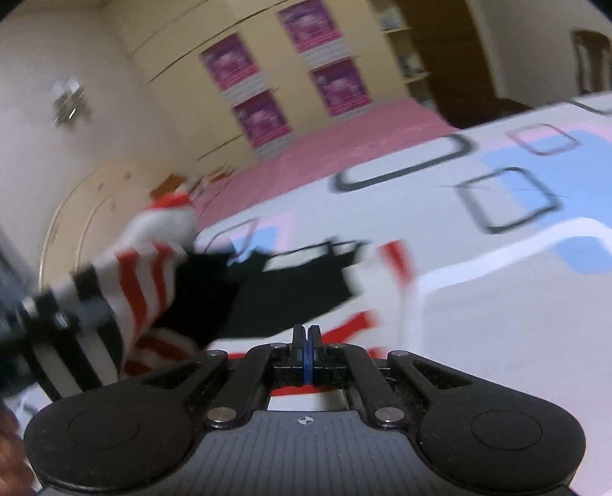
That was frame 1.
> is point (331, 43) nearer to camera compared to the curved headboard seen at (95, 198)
no
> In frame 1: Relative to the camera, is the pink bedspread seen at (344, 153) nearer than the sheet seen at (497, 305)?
no
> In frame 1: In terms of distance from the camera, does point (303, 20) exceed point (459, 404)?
yes
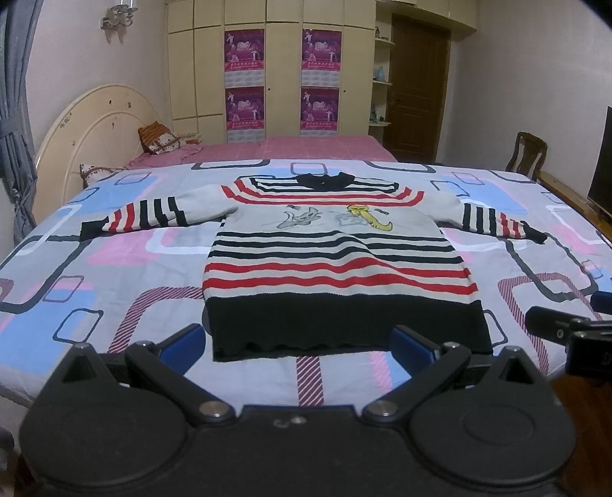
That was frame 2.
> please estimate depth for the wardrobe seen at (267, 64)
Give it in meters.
2.28 m
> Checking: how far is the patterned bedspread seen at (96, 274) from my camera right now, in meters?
0.39 m
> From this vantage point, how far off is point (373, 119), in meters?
2.96 m
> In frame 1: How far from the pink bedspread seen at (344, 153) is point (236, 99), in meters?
1.50 m
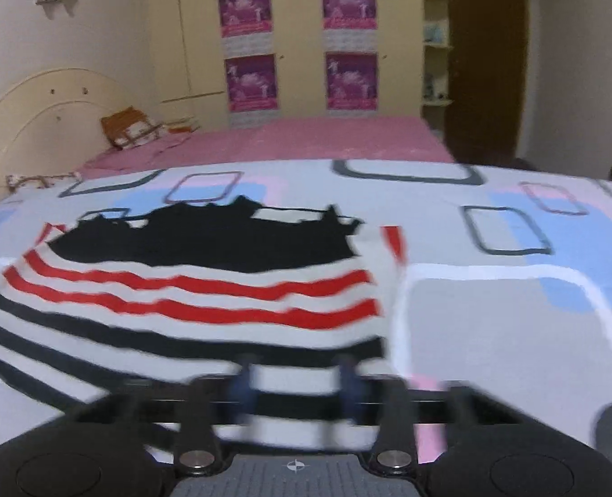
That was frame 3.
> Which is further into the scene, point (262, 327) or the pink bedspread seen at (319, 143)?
the pink bedspread seen at (319, 143)
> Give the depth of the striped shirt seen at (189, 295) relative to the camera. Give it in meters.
0.26 m
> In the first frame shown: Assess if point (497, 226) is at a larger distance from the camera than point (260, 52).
no
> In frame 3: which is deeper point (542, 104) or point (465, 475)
point (542, 104)
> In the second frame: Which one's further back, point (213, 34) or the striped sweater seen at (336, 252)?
point (213, 34)
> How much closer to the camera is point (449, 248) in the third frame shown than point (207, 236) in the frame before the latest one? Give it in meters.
0.17 m
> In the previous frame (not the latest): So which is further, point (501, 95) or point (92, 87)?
point (501, 95)
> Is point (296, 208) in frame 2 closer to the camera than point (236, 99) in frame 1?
yes
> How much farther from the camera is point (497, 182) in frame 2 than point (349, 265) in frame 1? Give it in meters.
0.55 m
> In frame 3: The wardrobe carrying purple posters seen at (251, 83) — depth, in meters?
2.33 m
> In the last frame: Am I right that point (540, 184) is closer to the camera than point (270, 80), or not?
yes
